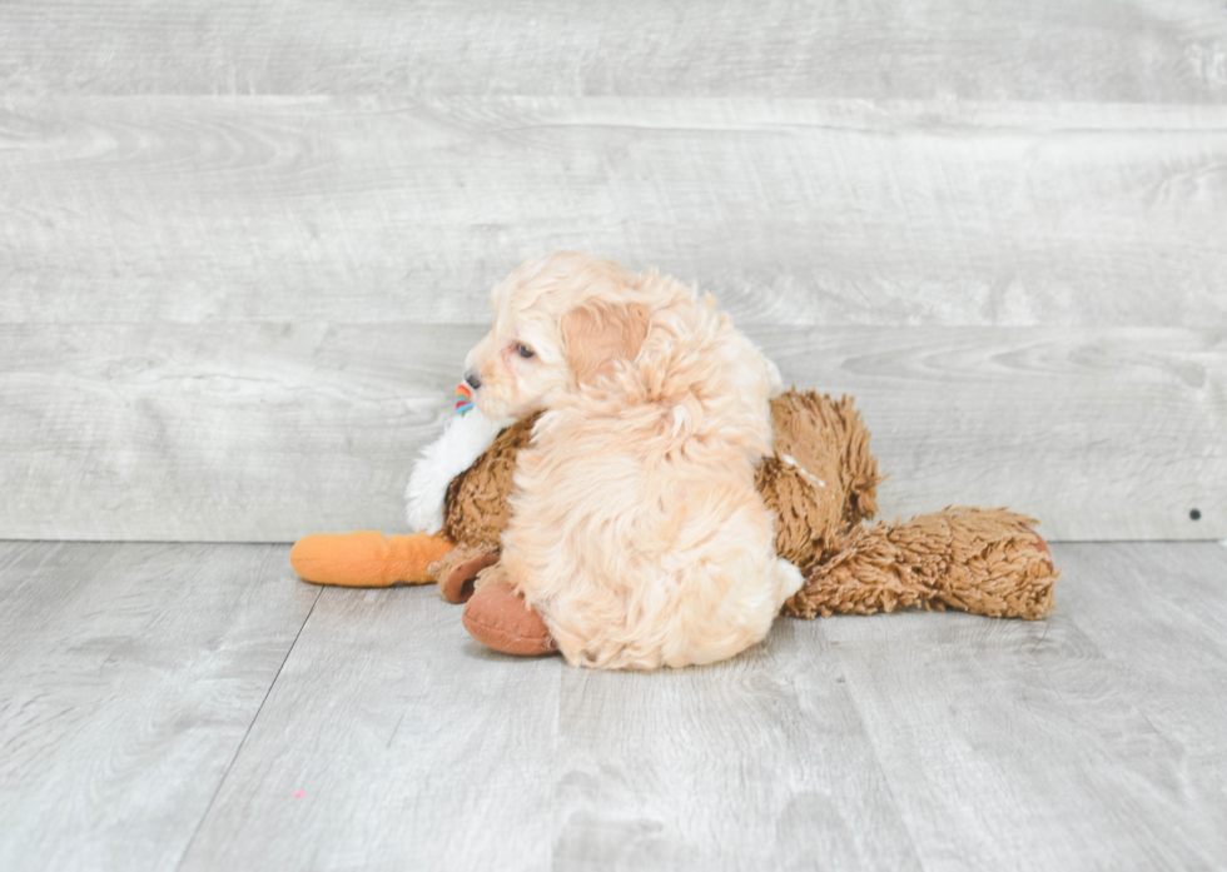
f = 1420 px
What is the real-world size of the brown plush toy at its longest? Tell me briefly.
42.0 cm, roughly.
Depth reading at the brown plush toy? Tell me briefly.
Its depth is about 77.5 cm.
